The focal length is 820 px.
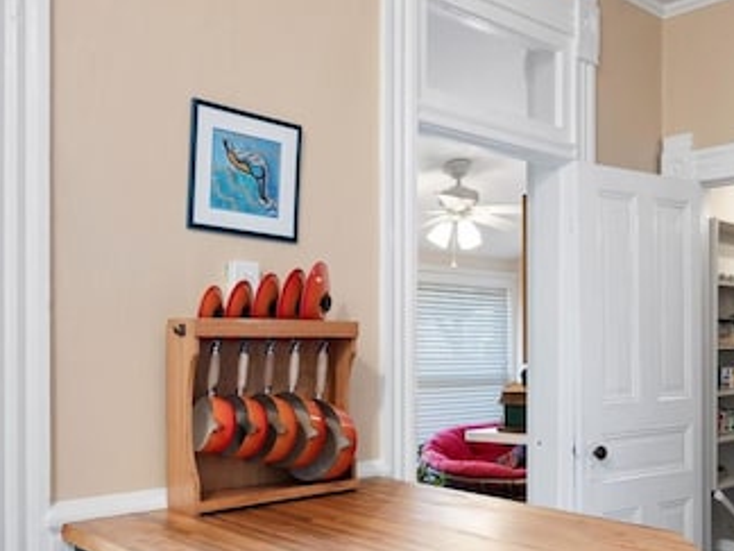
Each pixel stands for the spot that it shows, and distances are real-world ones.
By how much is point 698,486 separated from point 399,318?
168cm

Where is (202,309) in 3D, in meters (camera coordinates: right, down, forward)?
(-0.37, 0.08, 1.92)

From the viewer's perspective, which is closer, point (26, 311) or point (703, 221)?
point (26, 311)

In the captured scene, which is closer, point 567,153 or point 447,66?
point 567,153

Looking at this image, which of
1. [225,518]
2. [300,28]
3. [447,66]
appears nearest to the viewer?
[225,518]

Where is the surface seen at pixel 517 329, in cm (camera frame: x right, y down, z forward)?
(151, 55, 809)

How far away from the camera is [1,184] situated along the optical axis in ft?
6.00

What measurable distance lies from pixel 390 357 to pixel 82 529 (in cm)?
103

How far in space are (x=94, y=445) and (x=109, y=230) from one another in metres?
0.49

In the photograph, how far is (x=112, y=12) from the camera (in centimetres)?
201

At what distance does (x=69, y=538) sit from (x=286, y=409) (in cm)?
53

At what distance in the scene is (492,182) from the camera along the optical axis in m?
6.01

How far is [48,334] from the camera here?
1834mm

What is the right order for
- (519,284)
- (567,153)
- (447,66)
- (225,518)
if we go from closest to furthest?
(225,518) → (567,153) → (447,66) → (519,284)

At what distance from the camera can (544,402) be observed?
3.04 m

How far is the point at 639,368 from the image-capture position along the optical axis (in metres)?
3.09

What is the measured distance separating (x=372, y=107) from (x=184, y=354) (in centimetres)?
101

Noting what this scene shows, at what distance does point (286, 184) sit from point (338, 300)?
0.35m

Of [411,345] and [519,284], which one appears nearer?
[411,345]

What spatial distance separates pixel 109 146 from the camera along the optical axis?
197 centimetres

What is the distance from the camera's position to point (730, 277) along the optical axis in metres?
4.04

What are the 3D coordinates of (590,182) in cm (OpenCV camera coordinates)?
(84, -34, 305)

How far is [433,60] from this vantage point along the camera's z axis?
3860mm
